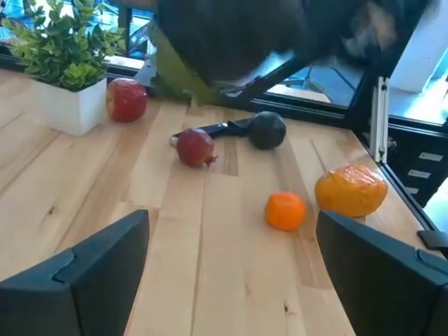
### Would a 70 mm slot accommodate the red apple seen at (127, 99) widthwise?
yes

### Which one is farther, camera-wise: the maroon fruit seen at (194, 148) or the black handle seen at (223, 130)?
The more distant is the black handle.

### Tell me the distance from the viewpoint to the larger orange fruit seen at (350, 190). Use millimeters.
Around 333 mm.

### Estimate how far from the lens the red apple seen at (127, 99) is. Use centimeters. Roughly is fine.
The depth is 43 cm.

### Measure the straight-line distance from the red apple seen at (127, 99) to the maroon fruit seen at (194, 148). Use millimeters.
Best guess: 132 mm.

